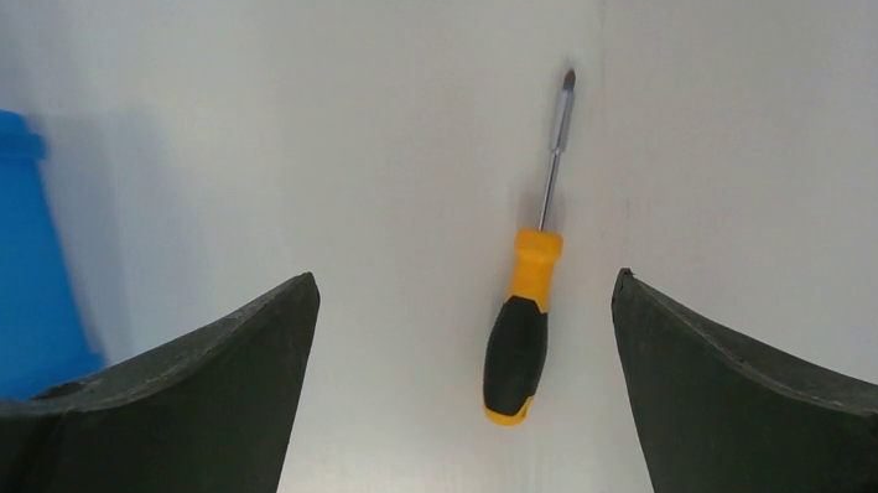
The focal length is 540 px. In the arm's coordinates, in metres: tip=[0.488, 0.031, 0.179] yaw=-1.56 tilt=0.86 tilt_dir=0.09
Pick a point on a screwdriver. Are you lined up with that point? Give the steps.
Screwdriver: at (517, 344)
Where the gripper would land if lowered straight down: (489, 247)
Offset right in the picture ≈ 0.015 m
Offset up in the picture ≈ -0.050 m
Picture right, in the arm's axes = (cos(yaw), sin(yaw)) = (cos(-1.56), sin(-1.56)) = (0.011, -1.000)
Picture up, in the arm's axes = (-sin(yaw), cos(yaw)) = (1.000, 0.011)
Move = offset right · picture right + offset up · picture up = 0.015 · (0.011, -1.000) + (-0.050) · (1.000, 0.011) = (-0.050, -0.016) m
Target = tip + move = (0.488, 0.031) + (-0.050, -0.016) = (0.438, 0.015) m
Distance to move = √((-0.050)² + (-0.016)²) = 0.052 m
Lined up (within 0.02 m)? 0.052 ≥ 0.02, so no
